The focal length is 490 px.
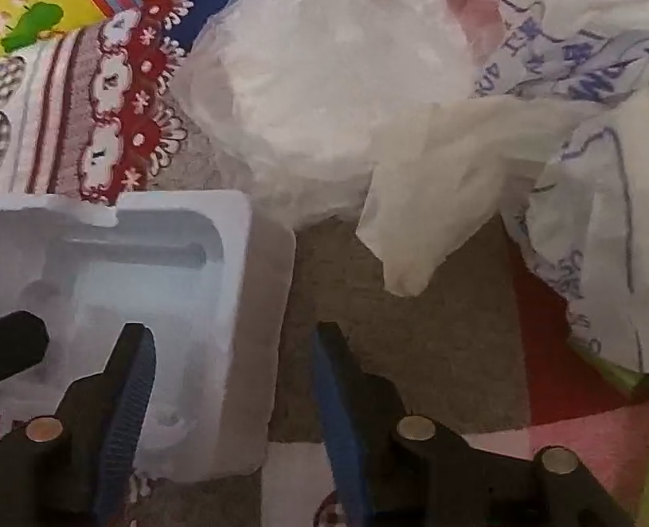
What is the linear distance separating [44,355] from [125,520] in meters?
0.07

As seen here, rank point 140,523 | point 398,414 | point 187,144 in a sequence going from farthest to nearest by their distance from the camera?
point 187,144
point 140,523
point 398,414

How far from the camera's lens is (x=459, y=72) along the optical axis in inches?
5.52

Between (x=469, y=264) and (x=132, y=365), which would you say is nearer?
(x=132, y=365)

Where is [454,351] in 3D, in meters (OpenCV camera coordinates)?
(0.037, 0.025, 0.133)

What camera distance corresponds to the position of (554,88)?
9.0cm

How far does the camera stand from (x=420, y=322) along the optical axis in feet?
0.45

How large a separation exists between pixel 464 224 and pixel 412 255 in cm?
1.4

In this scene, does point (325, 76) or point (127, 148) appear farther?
point (127, 148)

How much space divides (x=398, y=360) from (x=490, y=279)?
0.114ft

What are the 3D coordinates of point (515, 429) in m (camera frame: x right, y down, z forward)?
(0.053, 0.045, 0.122)

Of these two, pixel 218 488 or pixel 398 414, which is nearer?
pixel 398 414

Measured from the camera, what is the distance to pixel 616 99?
8.1 cm

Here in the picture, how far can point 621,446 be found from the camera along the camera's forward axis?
0.11m

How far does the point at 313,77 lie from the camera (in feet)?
0.47

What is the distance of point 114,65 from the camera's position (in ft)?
0.65

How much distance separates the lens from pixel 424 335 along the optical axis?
13.6cm

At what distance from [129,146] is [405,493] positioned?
0.540ft

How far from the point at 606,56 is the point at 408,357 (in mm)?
91

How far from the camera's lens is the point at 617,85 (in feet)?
0.26

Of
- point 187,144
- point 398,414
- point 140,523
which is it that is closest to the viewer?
point 398,414

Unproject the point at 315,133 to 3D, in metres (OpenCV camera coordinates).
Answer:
(-0.002, -0.038, 0.141)

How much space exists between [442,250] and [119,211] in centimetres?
9.0
